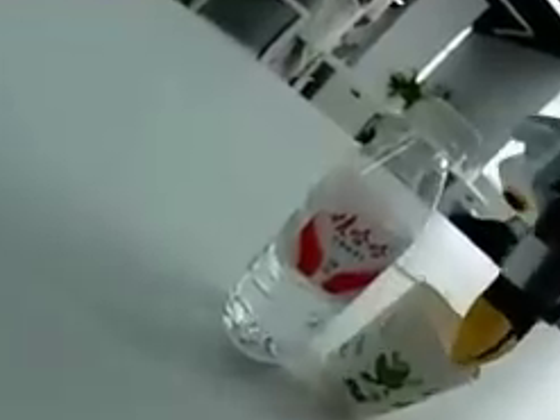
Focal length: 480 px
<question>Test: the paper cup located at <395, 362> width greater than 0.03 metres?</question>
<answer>Yes.</answer>
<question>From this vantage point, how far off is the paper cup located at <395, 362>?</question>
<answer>290 millimetres.</answer>
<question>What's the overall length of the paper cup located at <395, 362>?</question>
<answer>90 millimetres.</answer>
